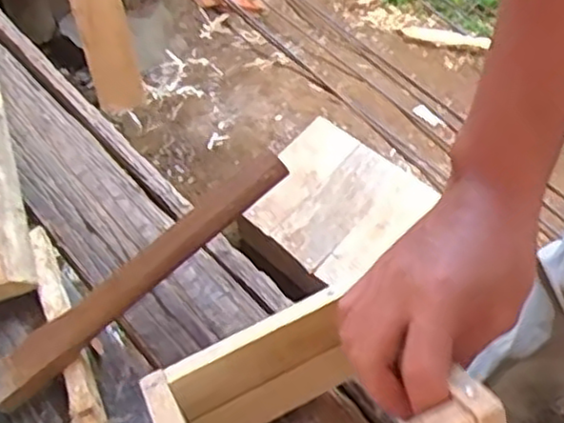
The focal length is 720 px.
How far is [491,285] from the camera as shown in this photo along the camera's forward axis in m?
0.38

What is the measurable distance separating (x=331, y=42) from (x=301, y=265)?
757mm

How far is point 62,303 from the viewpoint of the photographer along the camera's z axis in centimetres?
51.3

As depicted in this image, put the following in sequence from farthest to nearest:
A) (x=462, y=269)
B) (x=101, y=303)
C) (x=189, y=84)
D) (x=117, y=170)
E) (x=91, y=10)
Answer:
(x=189, y=84)
(x=91, y=10)
(x=117, y=170)
(x=101, y=303)
(x=462, y=269)

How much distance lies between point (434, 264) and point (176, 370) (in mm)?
170

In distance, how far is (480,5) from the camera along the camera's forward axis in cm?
164.3

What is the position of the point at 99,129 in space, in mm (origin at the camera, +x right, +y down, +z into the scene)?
(-168, -76, 651)

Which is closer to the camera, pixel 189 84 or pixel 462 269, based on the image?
pixel 462 269

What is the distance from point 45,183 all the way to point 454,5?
4.344 feet

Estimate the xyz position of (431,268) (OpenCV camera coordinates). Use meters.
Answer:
(0.077, 0.029, 0.375)

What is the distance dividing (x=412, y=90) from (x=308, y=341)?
114.0cm

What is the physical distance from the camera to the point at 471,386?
35.1 centimetres

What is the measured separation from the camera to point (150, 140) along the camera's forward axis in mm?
1388

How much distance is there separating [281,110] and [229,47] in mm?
348

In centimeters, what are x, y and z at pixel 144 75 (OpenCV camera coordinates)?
(-29.4, -28.9, 150.9)

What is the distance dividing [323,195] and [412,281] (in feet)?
2.57

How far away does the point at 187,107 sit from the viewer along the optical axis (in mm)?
1445

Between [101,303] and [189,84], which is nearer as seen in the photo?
[101,303]

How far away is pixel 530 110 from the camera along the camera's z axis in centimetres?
38.7

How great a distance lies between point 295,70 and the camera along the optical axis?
1565 millimetres

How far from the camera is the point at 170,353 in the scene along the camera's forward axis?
1.682ft

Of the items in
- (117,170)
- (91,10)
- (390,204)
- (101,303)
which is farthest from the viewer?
(91,10)

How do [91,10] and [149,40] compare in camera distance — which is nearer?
[91,10]
